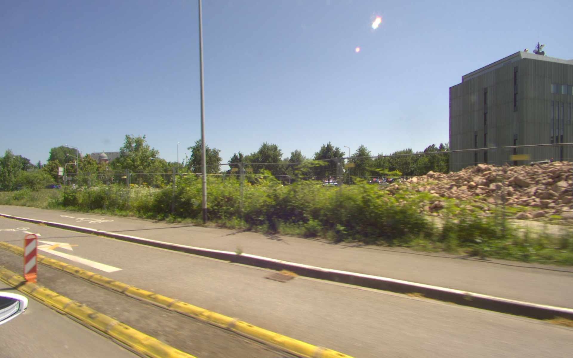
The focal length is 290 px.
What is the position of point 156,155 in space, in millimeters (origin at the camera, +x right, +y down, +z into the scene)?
(-11393, -2417, 25677)

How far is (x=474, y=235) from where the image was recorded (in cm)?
605

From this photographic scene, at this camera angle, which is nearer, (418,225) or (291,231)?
(418,225)

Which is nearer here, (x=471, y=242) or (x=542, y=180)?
(x=471, y=242)

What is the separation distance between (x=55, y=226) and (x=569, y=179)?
63.9 feet

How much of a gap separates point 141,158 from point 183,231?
1901 cm

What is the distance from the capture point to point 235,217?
31.8ft

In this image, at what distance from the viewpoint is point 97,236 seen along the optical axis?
8.71 meters

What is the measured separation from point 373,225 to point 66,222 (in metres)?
11.0

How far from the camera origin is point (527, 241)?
5.44 metres

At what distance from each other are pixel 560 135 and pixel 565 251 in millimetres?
72406

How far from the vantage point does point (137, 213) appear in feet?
40.5

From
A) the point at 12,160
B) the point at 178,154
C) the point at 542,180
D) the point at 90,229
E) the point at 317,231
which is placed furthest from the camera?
the point at 178,154

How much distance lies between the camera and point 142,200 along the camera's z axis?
42.1 feet

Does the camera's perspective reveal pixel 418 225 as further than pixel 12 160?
No

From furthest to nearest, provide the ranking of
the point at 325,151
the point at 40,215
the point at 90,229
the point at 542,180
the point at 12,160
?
the point at 325,151
the point at 12,160
the point at 40,215
the point at 542,180
the point at 90,229

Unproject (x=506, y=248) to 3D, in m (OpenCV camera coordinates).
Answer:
(4.04, 1.12, 5.37)

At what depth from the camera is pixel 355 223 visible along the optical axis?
7.41 m

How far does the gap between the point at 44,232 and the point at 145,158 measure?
17862mm

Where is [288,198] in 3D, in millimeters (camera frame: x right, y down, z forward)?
(49, 414, 8866)

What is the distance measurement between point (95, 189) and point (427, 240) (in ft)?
51.6

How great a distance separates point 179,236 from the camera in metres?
8.15

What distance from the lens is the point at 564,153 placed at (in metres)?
57.9
